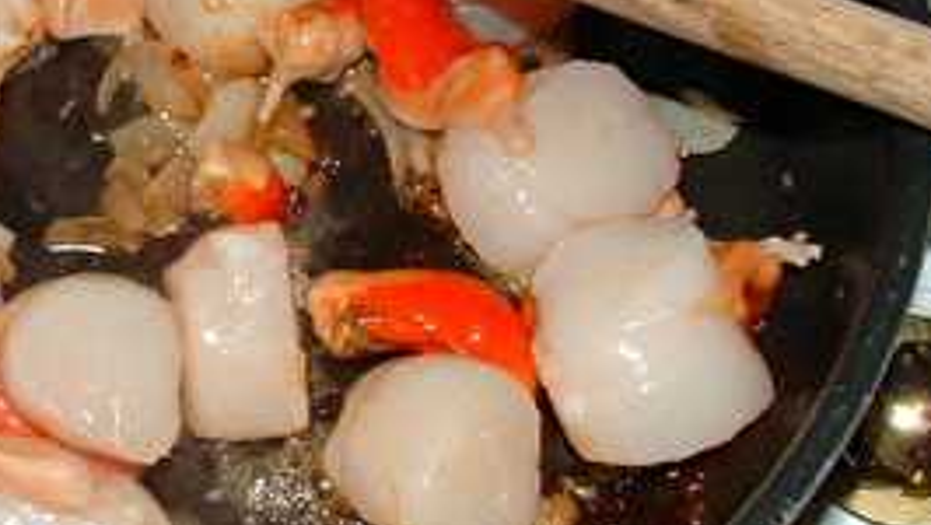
### camera to the scallop at [642, 344] distance pls
I need it in centimeters.
Its depth is about 52.3 centimeters.

### From where this photo was taken, how far away is point [397, 519]? I need it in centimeters.
52.3 centimeters or so.

### What distance is point [313, 334] from the camera at? I need it in centimeters.
I'd estimate 55.7 centimeters.

### Checking: how far is point [593, 523] from my camera right now? I need it in centimeters.
Point [593, 523] sits about 53.8 centimeters away.

### Checking: how far is point [61, 390] from my camera right now? I need it in centimeters.
I'd say 52.2 centimeters.

